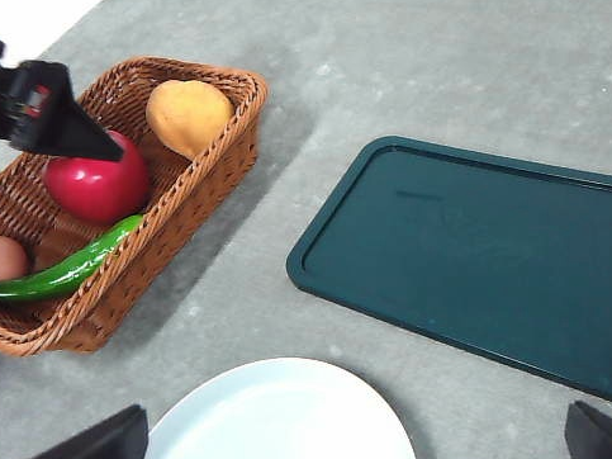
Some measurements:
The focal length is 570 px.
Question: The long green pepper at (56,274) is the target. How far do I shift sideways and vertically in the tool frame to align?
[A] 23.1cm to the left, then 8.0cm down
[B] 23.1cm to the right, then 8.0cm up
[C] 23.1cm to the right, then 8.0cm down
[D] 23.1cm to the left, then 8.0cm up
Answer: [A] 23.1cm to the left, then 8.0cm down

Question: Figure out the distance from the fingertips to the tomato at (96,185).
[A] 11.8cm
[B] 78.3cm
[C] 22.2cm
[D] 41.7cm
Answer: [D] 41.7cm

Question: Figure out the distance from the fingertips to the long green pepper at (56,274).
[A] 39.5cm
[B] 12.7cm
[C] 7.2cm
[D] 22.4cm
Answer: [A] 39.5cm

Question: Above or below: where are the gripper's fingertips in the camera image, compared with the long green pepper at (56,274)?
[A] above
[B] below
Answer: [B] below

